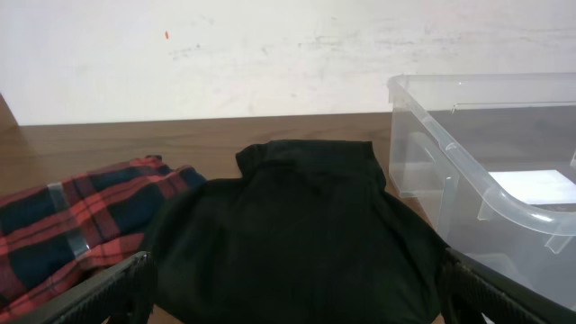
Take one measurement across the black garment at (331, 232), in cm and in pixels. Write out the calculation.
Real size ~ 26.8 cm
Opposite edges: (147, 232), (434, 232)
Size in pixels = 434 - 147 = 287 px
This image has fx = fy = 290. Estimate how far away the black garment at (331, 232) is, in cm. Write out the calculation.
Depth = focal length * real size / size in pixels = 290 * 26.8 / 287 = 27.1 cm
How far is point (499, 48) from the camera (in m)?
0.56
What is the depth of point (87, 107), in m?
0.58
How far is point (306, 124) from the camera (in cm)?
57.7
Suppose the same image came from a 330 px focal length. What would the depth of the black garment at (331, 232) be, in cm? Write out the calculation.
Depth = focal length * real size / size in pixels = 330 * 26.8 / 287 = 30.8 cm
